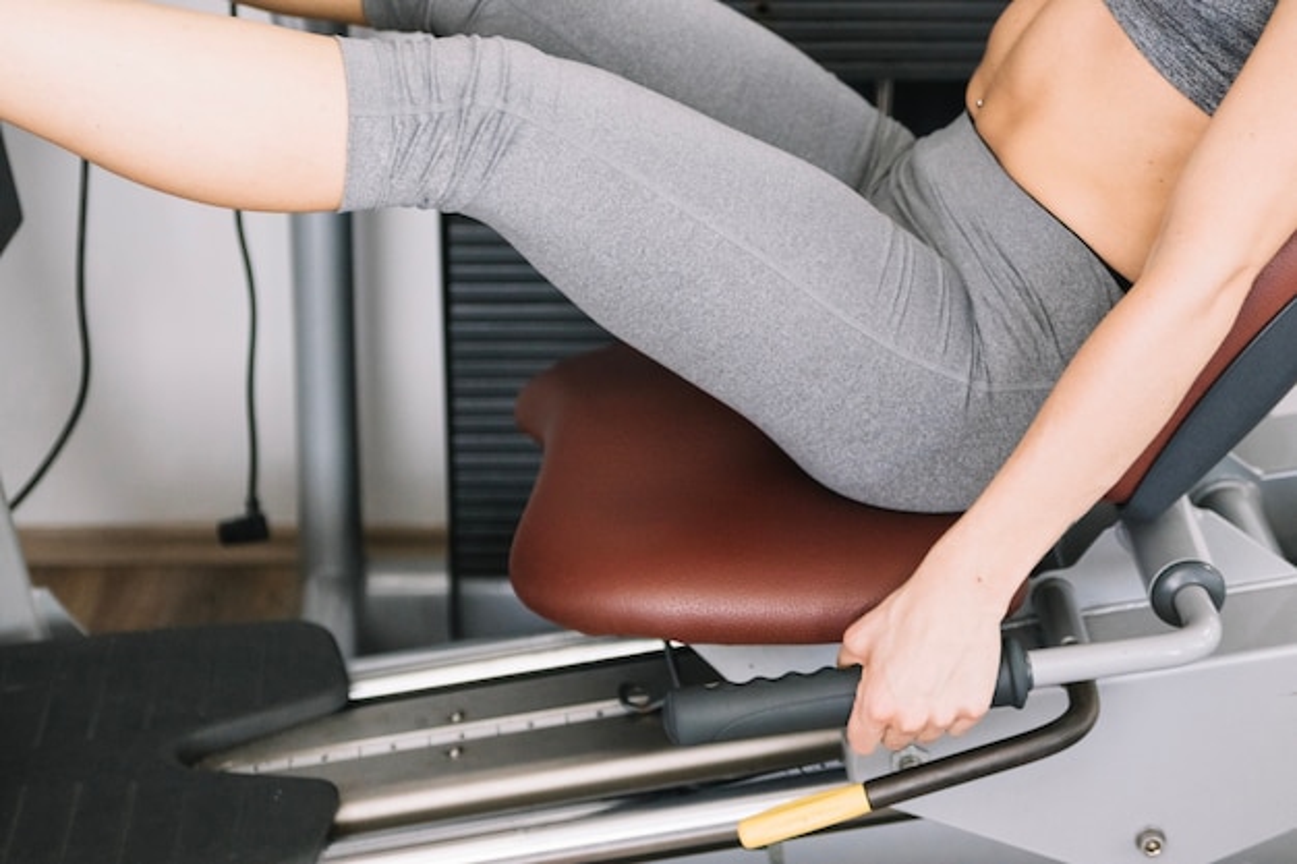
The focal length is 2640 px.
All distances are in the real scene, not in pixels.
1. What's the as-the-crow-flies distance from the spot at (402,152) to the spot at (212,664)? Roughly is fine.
0.5 m
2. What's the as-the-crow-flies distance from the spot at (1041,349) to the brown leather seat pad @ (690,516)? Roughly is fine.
0.2 m
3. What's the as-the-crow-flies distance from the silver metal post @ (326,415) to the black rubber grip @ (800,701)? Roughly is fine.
0.7 m
